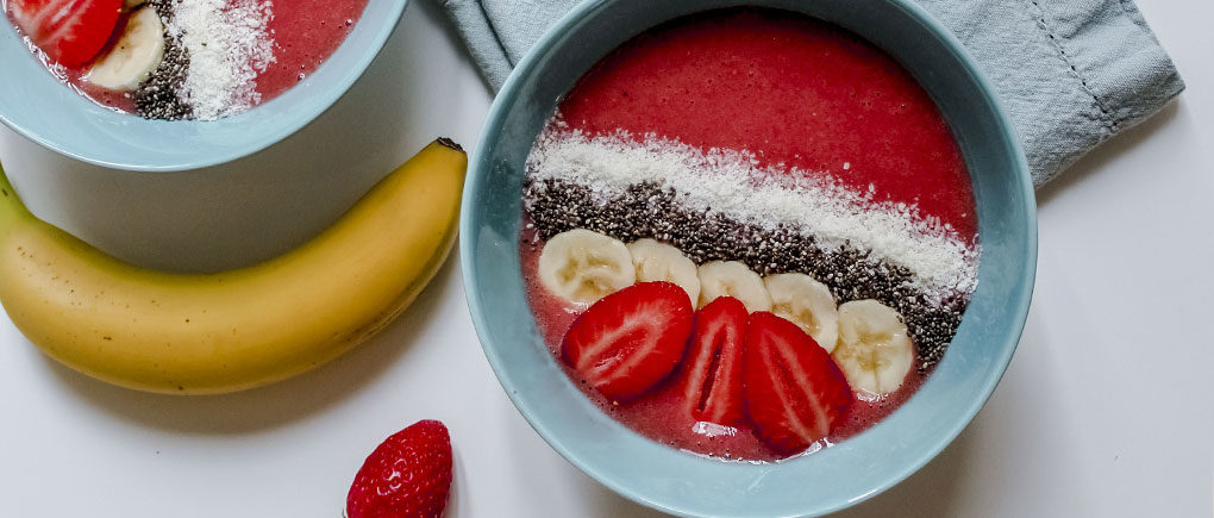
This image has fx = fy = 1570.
camera range to the sliced strawberry seen at <790, 385>	448 millimeters
3D distance between the sliced strawberry seen at <790, 385> and the banana slice seen at <586, 266>	69 millimeters
camera-to-row of banana slices distance	457 millimeters
the banana slice seen at <586, 266> depth from viewpoint	463 millimeters
the row of banana slices seen at <778, 294>–point <693, 305> distance	25 millimeters
line length point <63, 5> to point <742, 349>	230 millimeters
